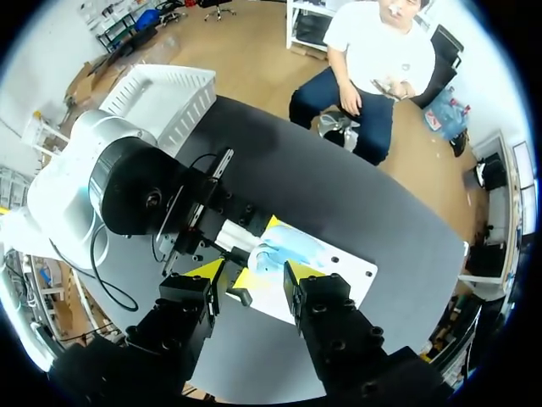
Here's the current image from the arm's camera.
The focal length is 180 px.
**Question:** How far from the case at x=275, y=255 is the spot at pixel x=334, y=123?
a) 2704 mm b) 1268 mm c) 1852 mm
**Answer:** b

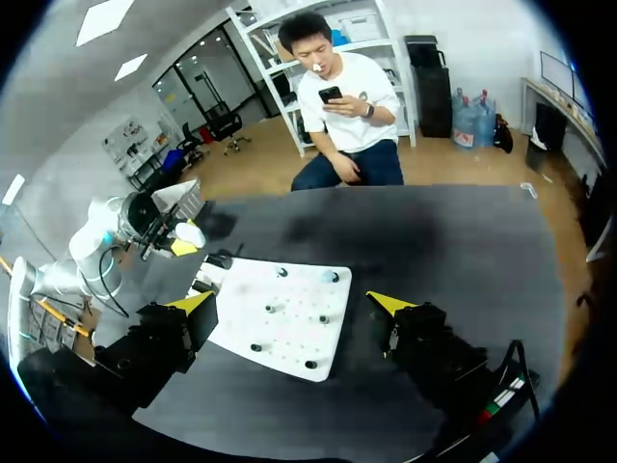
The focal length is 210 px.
**Question:** How far from the board at x=290, y=317 is the spot at pixel x=451, y=272?
a) 434 mm b) 230 mm
**Answer:** b

